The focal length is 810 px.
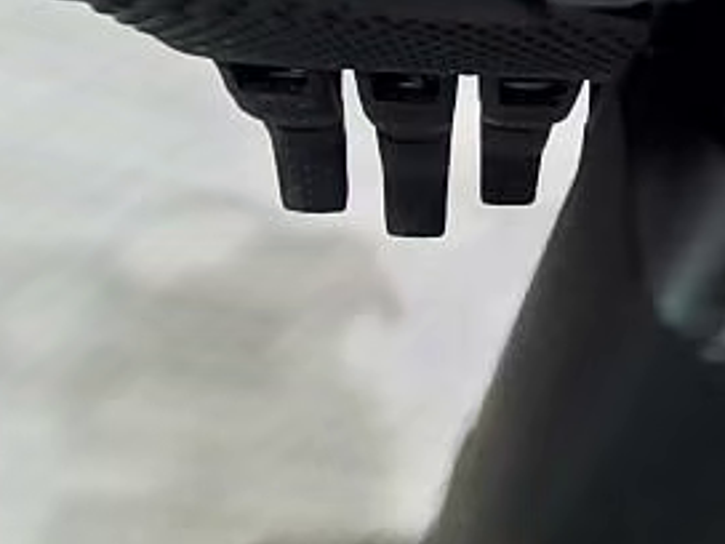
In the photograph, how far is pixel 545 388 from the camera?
7.5cm

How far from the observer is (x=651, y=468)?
2.60 inches

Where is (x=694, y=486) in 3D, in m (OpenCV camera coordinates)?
(0.028, 0.018, 0.065)

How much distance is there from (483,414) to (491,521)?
0.011m

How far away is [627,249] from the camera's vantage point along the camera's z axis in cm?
6.3

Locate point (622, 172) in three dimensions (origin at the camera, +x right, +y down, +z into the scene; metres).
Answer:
(0.022, -0.008, 0.065)

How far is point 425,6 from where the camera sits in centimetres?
7.0

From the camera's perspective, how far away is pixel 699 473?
64 mm

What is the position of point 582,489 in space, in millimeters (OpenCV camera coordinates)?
(20, 20, 71)

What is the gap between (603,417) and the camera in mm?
67

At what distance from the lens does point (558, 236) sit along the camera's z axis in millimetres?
76

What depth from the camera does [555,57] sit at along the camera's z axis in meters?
0.080

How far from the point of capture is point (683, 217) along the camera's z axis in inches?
2.24
